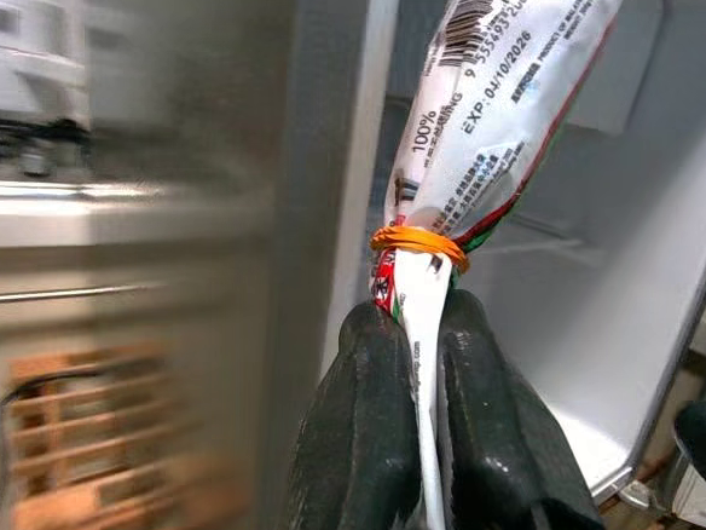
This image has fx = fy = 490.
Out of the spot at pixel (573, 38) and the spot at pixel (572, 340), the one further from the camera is the spot at pixel (572, 340).
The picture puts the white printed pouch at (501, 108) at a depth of 85 mm.
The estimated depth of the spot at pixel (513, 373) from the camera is 69 mm.
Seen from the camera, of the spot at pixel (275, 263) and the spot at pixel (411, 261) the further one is the spot at pixel (275, 263).
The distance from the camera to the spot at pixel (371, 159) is 159 mm.
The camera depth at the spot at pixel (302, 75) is 137 mm.
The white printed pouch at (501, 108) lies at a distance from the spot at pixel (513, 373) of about 46 mm.
